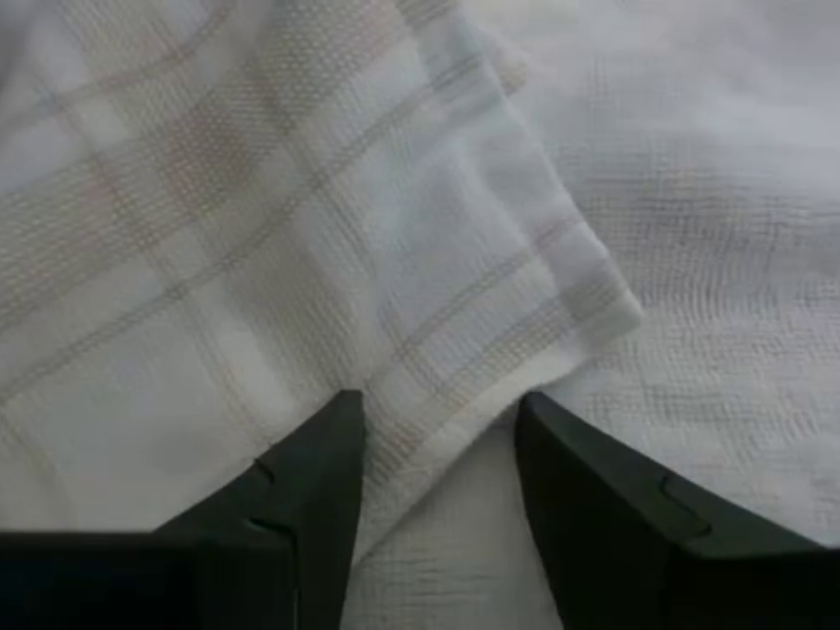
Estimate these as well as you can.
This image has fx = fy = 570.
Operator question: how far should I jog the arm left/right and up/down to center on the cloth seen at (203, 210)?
left by 5.2 centimeters, up by 3.4 centimeters
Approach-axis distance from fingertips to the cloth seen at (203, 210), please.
3.0 centimeters
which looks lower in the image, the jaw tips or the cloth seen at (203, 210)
the jaw tips
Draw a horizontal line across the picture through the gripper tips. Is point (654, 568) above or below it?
below
